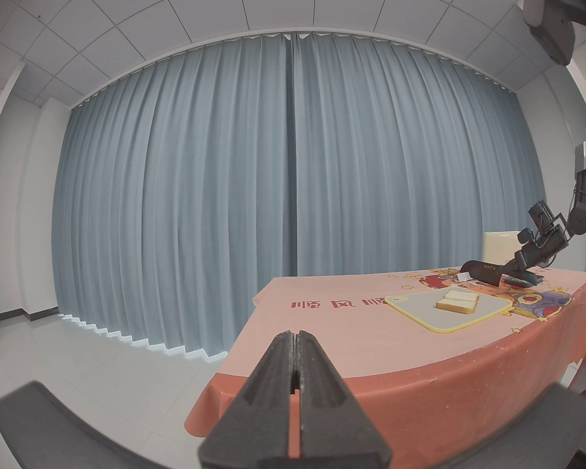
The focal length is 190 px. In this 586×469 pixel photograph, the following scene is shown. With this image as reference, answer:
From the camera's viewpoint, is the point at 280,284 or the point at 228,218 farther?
the point at 228,218

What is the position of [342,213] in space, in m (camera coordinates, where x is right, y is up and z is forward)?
(0.342, 0.147, 1.269)

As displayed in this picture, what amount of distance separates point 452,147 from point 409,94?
573 millimetres

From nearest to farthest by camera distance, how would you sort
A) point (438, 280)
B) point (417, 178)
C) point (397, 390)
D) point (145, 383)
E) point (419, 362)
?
point (397, 390) → point (419, 362) → point (438, 280) → point (145, 383) → point (417, 178)

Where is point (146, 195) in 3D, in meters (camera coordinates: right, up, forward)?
(-1.164, 0.316, 1.251)

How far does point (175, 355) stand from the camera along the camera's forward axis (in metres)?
1.185

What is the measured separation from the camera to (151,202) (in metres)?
1.251

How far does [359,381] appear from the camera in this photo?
0.528 feet

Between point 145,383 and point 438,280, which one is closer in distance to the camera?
point 438,280

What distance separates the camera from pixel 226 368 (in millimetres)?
184

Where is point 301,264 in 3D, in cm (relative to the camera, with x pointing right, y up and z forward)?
(5.2, -19.0, 118.0)

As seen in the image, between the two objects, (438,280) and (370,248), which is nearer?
(438,280)

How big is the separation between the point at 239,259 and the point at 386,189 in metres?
1.116

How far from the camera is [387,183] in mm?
1210

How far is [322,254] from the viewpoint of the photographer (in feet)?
3.991

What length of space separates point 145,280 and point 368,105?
2.254 metres

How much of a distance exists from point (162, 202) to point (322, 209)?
3.928 feet

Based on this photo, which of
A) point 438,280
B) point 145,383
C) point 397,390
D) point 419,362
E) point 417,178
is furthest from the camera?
point 417,178

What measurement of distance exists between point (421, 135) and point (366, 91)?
566 millimetres

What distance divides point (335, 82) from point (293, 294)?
165.0 centimetres

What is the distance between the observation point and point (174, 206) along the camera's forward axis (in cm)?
123.9

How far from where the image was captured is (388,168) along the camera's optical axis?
3.997ft

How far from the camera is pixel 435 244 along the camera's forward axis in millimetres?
1190
